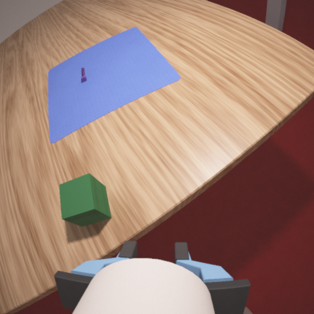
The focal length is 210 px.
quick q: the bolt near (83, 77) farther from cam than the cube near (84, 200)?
yes

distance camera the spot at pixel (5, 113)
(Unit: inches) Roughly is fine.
19 inches

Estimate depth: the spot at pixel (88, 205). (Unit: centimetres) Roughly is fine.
24 centimetres

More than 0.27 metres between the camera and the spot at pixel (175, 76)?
yes

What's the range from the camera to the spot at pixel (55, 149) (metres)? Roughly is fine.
0.37 metres

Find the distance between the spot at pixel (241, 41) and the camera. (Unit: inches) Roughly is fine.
16 inches

